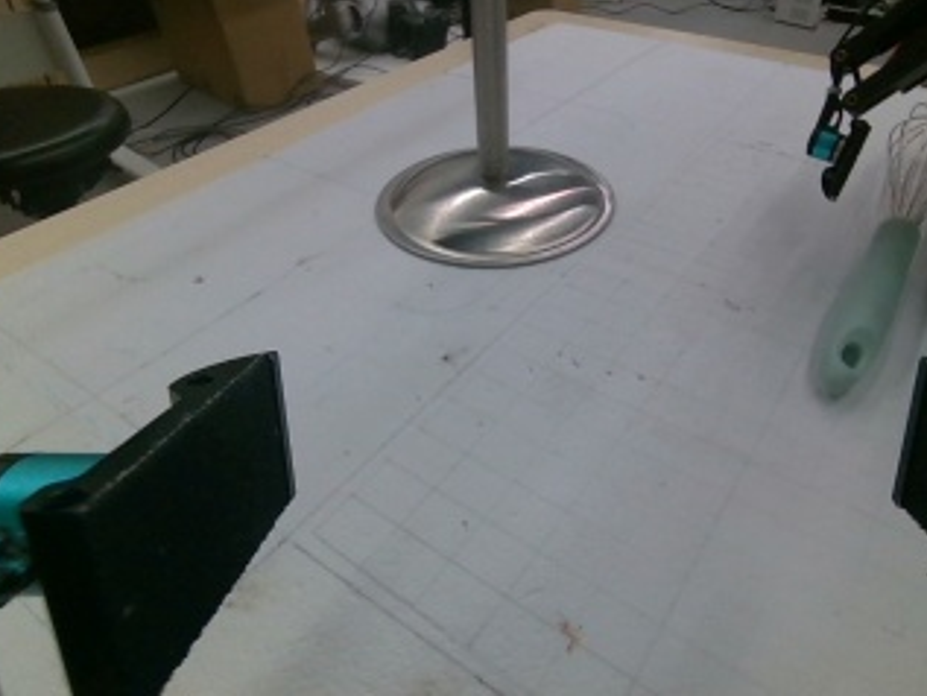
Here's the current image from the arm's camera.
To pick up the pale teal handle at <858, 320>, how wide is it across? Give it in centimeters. Best guess: 2.7 cm.
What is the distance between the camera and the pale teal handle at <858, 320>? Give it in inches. 11.0 in.
